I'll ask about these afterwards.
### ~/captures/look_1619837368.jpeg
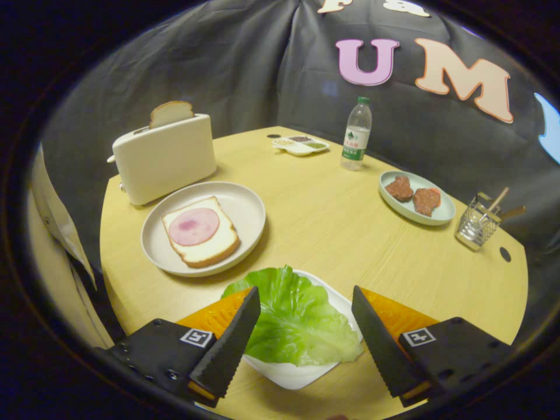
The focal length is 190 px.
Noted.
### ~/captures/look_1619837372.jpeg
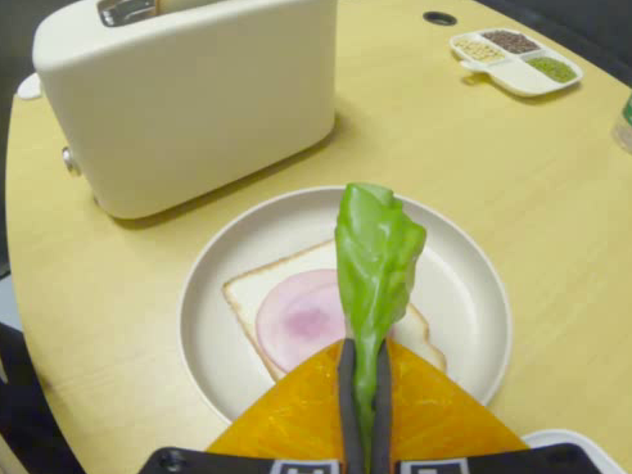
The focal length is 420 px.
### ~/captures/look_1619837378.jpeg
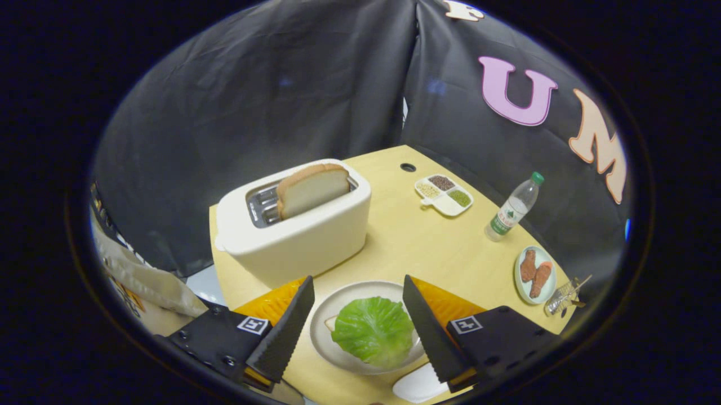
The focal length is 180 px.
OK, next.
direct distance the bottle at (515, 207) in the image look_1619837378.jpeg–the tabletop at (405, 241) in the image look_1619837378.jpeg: 27.0 cm
